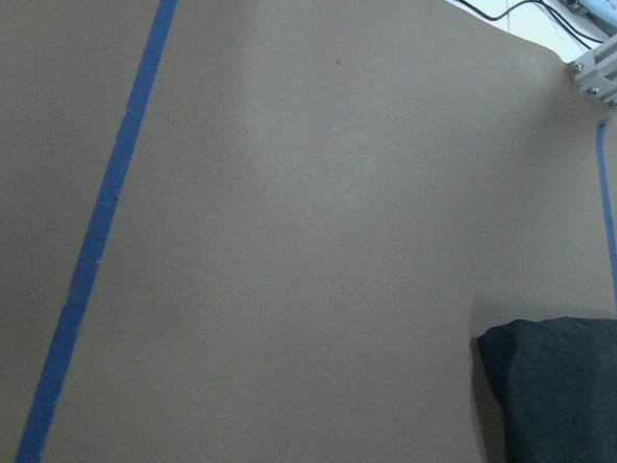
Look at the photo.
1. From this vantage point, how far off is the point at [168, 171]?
Looks like 270 mm.
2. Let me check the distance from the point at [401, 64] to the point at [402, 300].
Roughly 187 mm in a straight line.
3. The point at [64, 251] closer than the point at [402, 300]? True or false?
True.
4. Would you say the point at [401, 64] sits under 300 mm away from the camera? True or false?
False.
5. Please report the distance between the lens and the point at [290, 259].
I'd say 285 mm.
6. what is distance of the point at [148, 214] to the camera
It's 258 mm away.
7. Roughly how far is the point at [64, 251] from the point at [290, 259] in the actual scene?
It comes to 119 mm.
